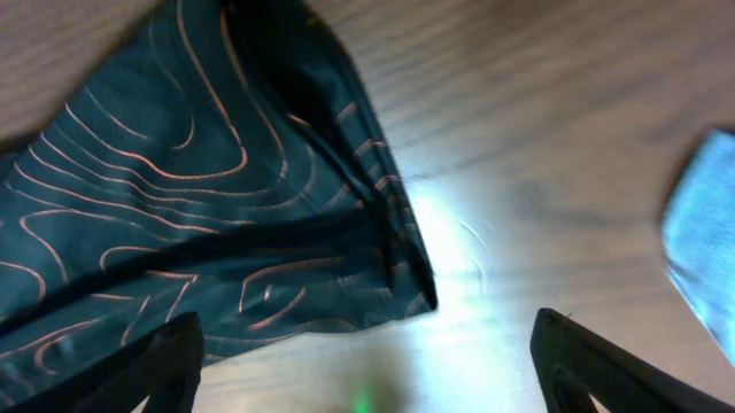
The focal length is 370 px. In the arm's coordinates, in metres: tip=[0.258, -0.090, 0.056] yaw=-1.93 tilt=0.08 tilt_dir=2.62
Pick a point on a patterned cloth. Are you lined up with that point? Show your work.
Patterned cloth: at (202, 195)
Where the gripper would land: (367, 208)
Offset right in the image ≈ -0.068 m
Offset up in the image ≈ 0.005 m
Image right, in the arm's axes = (cos(yaw), sin(yaw)) = (cos(-1.93), sin(-1.93)) = (-0.352, -0.936)
Image up, in the arm's axes = (-sin(yaw), cos(yaw)) = (0.936, -0.352)
Move = offset right · image right + offset up · image up = -0.068 · (-0.352, -0.936) + 0.005 · (0.936, -0.352) = (0.029, 0.062) m
Goal = tip + move = (0.258, -0.090) + (0.029, 0.062) = (0.287, -0.028) m
Length of the move = √(0.029² + 0.062²) = 0.068 m
Lined up (within 0.02 m)? 0.068 ≥ 0.02, so no
